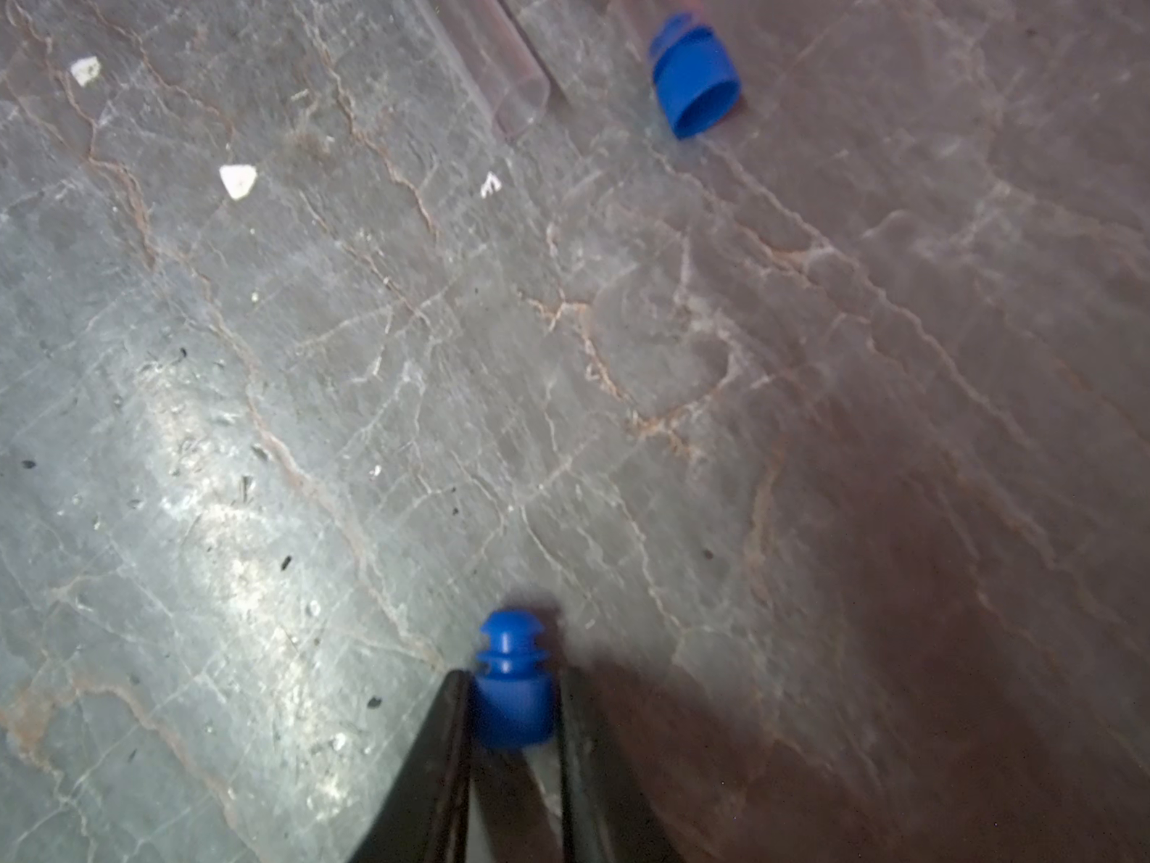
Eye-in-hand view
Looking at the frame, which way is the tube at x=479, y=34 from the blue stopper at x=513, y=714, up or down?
Up
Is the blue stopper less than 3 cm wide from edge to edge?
Yes
